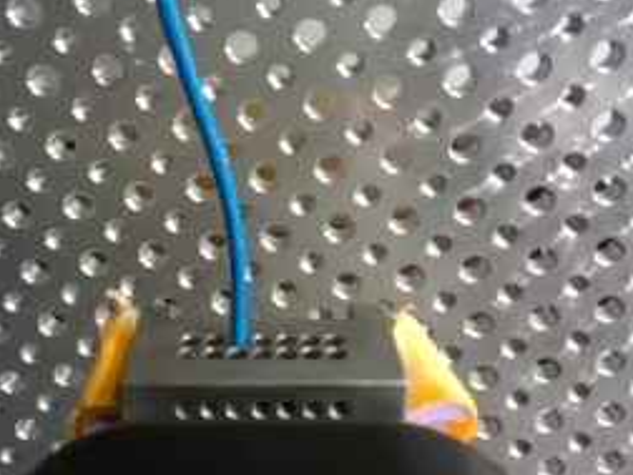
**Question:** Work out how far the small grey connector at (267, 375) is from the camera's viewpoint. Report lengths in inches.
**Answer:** ~4.2 inches

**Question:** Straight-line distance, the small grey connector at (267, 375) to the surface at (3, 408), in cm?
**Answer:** ~19.2 centimeters

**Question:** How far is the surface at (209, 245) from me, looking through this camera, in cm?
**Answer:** ~24.5 centimeters

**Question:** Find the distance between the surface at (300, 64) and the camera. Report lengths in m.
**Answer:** ~0.219 meters

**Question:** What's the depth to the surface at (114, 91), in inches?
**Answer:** ~8.7 inches

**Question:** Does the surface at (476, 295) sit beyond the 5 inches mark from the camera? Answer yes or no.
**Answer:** yes

